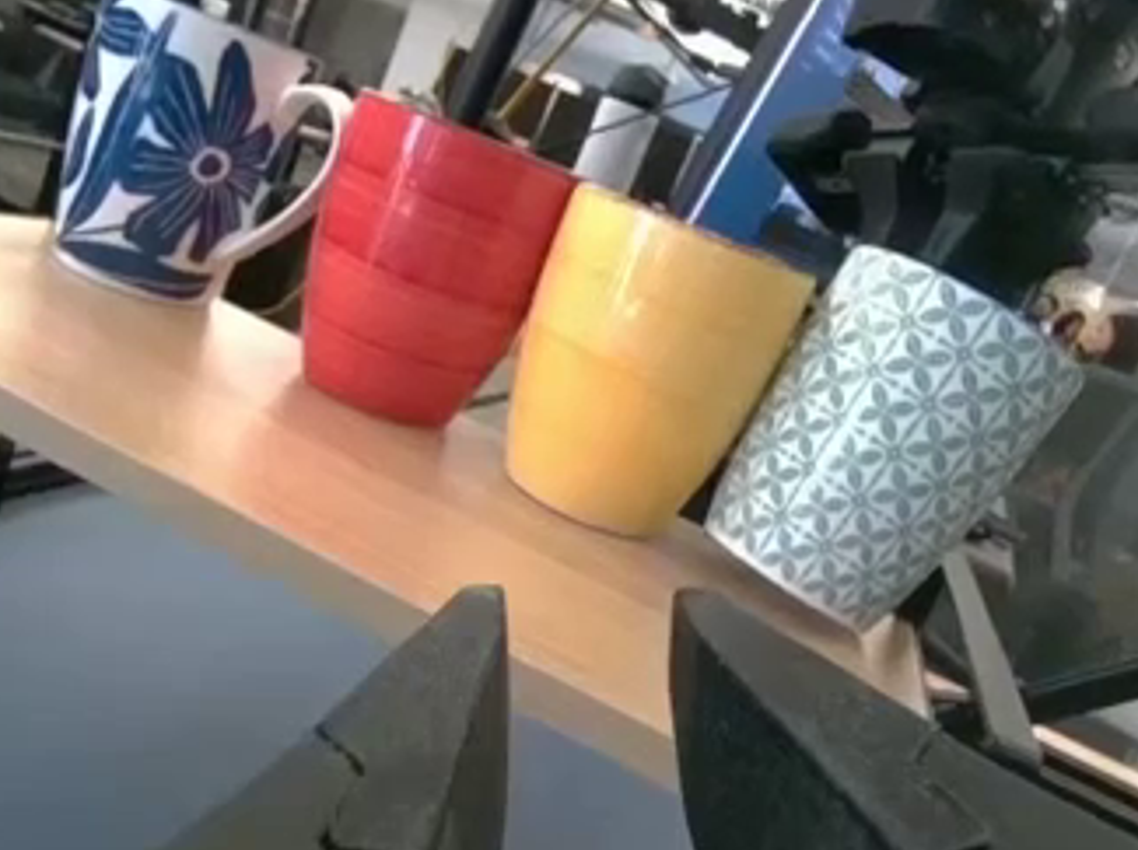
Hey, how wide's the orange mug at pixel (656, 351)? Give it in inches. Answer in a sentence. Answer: The width across the orange mug at pixel (656, 351) works out to 3.1 in.
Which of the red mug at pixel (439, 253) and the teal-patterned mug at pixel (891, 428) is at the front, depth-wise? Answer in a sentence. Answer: Of the red mug at pixel (439, 253) and the teal-patterned mug at pixel (891, 428), the one in front from the camera's view is the teal-patterned mug.
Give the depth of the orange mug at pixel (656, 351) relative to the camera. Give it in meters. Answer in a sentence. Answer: The z-distance from the camera to the orange mug at pixel (656, 351) is 0.354 m.
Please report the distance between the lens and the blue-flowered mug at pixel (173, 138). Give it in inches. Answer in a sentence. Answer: The range from the camera to the blue-flowered mug at pixel (173, 138) is 16.5 in.
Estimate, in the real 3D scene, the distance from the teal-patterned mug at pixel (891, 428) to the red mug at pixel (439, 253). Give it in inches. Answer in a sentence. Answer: The distance from the teal-patterned mug at pixel (891, 428) to the red mug at pixel (439, 253) is 6.1 in.
